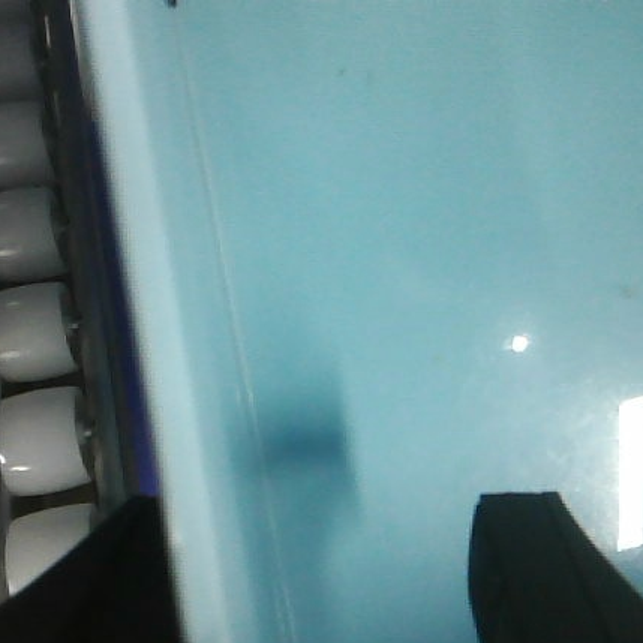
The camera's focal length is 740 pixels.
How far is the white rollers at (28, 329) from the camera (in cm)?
26.0
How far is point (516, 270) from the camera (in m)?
0.201
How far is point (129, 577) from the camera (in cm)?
9.9
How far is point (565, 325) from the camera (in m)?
0.200
